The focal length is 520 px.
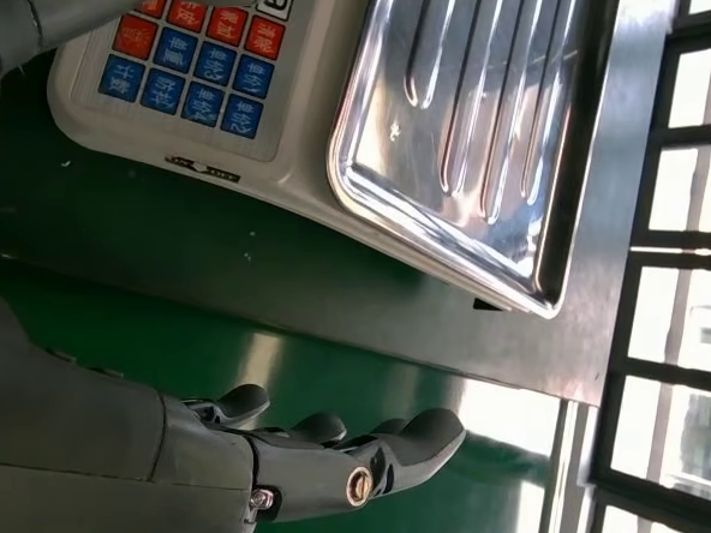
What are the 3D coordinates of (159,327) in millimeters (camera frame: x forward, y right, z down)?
(262, -102, 32)

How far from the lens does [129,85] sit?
7.76 inches

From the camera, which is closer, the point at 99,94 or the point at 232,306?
the point at 99,94

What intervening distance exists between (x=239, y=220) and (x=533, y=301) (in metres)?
0.192

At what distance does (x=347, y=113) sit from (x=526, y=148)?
6.31 inches

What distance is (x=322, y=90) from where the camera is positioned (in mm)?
214

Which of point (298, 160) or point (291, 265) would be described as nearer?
point (298, 160)

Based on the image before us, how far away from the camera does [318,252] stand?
0.317 meters

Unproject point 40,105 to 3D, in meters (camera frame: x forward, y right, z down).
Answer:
(0.210, -0.132, -0.068)

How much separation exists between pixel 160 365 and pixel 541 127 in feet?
0.891

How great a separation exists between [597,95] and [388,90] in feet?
0.642

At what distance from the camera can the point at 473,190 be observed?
11.52 inches

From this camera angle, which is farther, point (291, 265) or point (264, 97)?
point (291, 265)

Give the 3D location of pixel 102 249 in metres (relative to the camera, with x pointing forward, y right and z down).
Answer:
(0.231, -0.116, -0.008)

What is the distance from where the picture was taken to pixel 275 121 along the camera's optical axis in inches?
8.26

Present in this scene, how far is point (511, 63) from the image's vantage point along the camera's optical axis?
0.313 m

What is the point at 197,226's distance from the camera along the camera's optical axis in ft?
0.856

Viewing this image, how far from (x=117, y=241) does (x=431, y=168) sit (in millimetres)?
157

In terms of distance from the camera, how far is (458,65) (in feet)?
0.912

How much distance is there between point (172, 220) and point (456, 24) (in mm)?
177

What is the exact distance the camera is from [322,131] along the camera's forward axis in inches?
8.45
